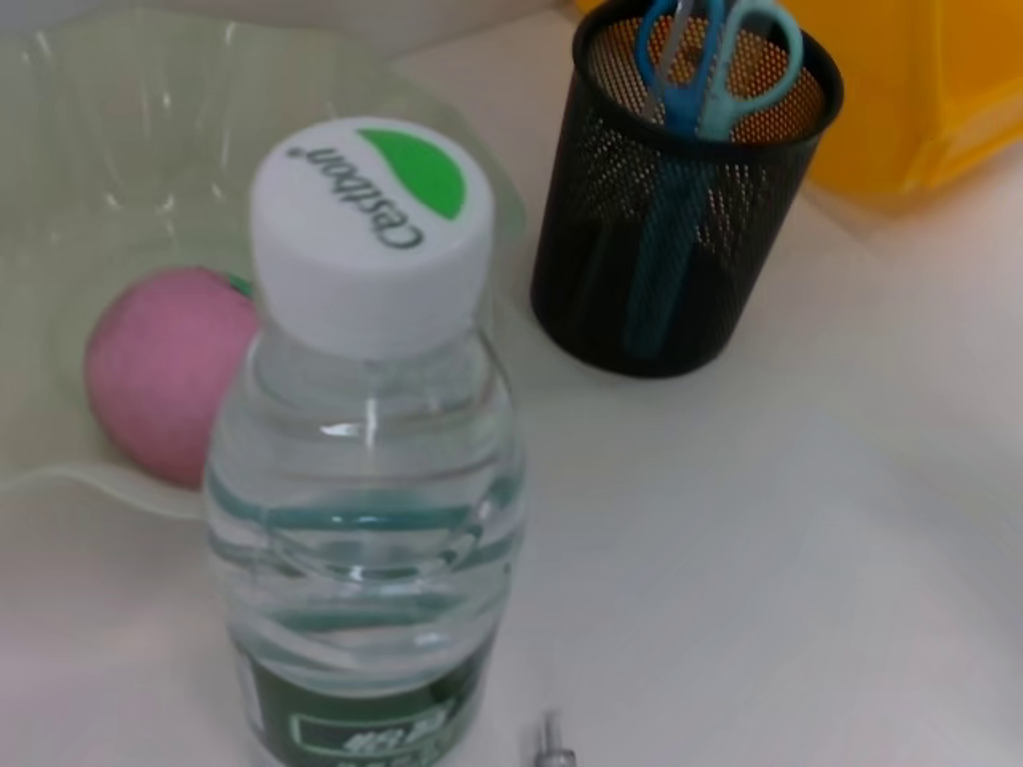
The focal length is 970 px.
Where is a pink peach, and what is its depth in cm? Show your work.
Position in the image: (159, 393)
Endpoints: (128, 456), (196, 266)
Span in the image = √((196 − 128)² + (456 − 266)²) = 202 px
Actual span ≈ 5.7 cm
Depth = focal length × actual span ÷ span in the image = 970 × 5.7 ÷ 202 = 27.4 cm
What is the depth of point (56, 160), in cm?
35.1
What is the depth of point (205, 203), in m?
0.377
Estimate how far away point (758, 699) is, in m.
0.278
